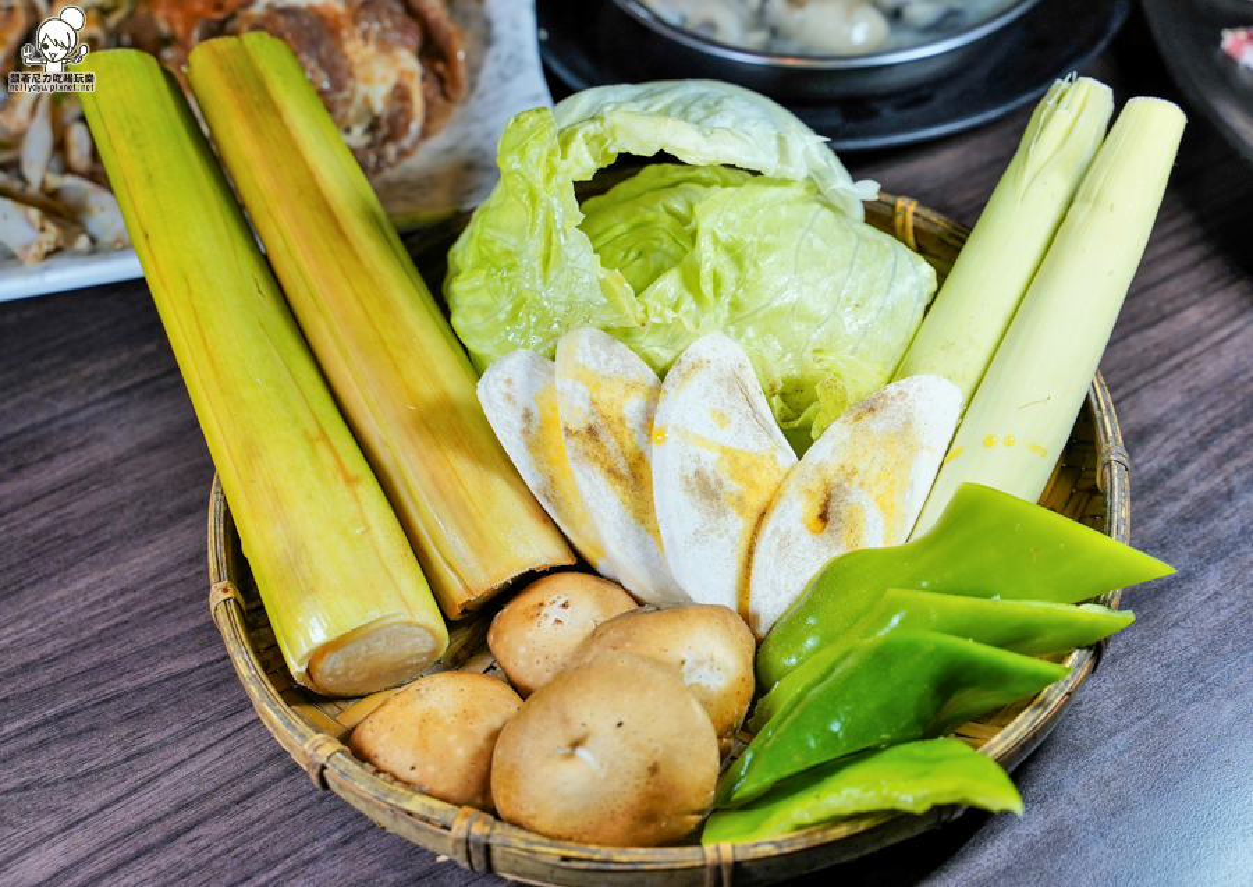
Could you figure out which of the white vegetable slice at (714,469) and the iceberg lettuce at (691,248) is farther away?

iceberg lettuce

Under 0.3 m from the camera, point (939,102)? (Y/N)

N

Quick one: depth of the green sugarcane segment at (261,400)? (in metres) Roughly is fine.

0.30

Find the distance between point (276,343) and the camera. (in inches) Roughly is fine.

13

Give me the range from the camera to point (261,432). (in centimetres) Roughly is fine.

30

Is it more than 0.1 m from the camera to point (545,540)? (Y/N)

Y

